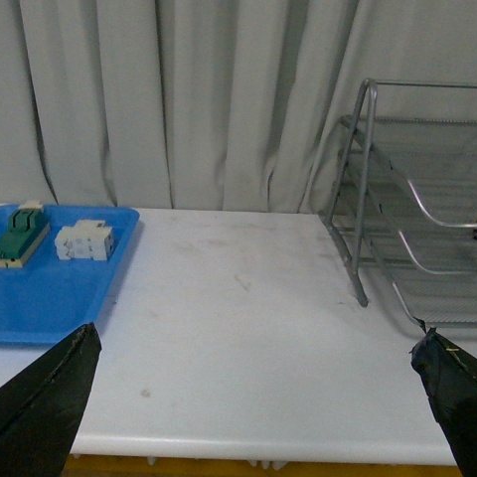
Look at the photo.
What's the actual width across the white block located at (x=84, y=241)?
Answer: 8.4 cm
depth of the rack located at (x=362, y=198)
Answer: 52.7 cm
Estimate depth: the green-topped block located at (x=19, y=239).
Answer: 58.5 cm
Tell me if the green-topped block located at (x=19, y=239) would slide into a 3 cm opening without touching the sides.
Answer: no
